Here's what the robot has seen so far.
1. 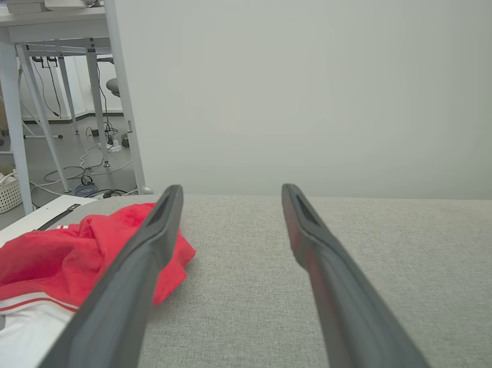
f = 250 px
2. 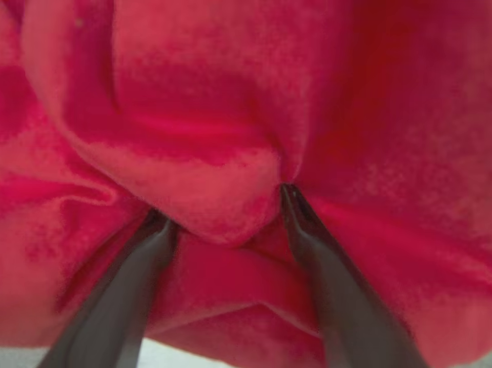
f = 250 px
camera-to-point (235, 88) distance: 7.9cm
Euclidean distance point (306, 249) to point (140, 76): 7.5cm
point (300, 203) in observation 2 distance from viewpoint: 9.5cm
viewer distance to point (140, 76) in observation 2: 7.3cm
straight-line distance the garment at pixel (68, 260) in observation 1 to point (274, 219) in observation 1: 28.6cm
